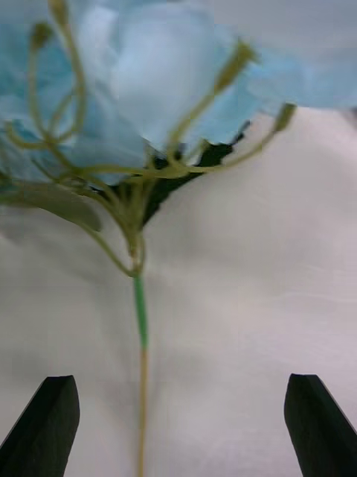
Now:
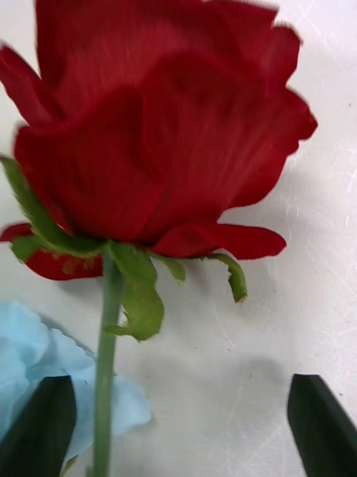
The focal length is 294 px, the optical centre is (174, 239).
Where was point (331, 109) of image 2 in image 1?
out of view
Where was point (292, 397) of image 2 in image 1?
on the gripper
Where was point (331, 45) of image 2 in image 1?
out of view
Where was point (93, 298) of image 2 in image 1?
out of view
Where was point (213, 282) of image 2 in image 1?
out of view
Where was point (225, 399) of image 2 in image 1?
out of view
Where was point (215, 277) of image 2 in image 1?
out of view
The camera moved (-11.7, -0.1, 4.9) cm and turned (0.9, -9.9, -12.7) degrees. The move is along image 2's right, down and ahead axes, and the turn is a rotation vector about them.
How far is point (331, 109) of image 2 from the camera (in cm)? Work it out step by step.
Match in image 1: out of view, so can't triangulate
Estimated depth ≈ 10.9 cm
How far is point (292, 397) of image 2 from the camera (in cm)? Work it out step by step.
Match in image 1: it moves with the camera, so can't triangulate
Estimated depth ≈ 9.8 cm
